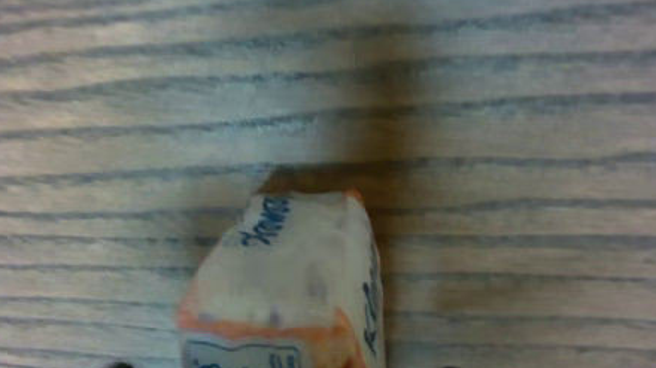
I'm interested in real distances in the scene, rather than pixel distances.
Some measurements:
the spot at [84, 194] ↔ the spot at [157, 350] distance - 4.3 centimetres
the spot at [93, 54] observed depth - 10.0 centimetres
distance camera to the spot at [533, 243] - 10.7 centimetres
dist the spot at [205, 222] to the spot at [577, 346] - 9.0 centimetres
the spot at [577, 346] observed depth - 11.3 centimetres
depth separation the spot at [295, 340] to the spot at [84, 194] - 4.2 centimetres
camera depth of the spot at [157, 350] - 11.7 centimetres
